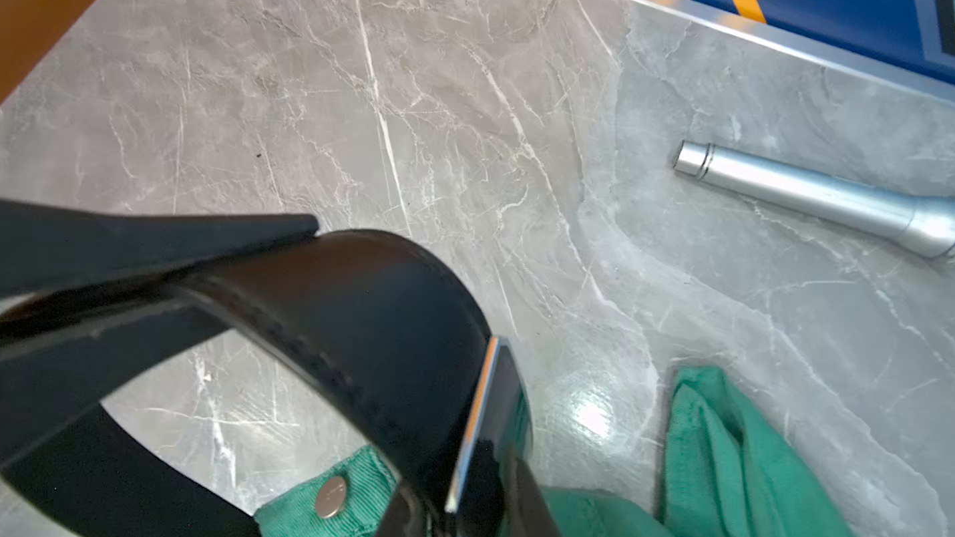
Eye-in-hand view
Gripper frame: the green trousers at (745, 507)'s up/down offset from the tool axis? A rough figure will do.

209 millimetres down

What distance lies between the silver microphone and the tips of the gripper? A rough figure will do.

~435 millimetres

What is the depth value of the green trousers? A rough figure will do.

~307 millimetres

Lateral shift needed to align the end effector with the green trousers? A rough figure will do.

188 millimetres right

